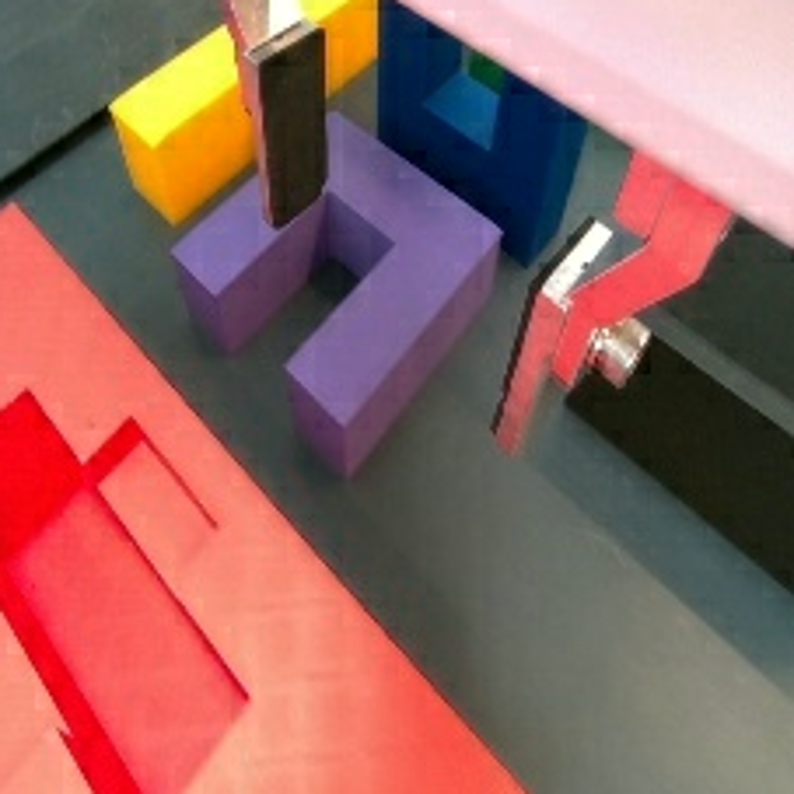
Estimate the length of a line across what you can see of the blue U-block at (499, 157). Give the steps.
Actual span ≈ 10.1 cm
Edges: (379, 82), (566, 199)
Apparent span = √((566 − 379)² + (199 − 82)²) = 221 px
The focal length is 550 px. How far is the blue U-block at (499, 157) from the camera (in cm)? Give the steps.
Depth = focal length × actual span / apparent span = 550 × 10.1 / 221 = 25.1 cm
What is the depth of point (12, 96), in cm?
28.4
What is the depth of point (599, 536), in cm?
20.4
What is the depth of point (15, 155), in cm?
28.6
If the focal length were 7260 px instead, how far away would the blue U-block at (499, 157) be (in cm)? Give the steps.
Depth = focal length × actual span / apparent span = 7260 × 10.1 / 221 = 331.8 cm
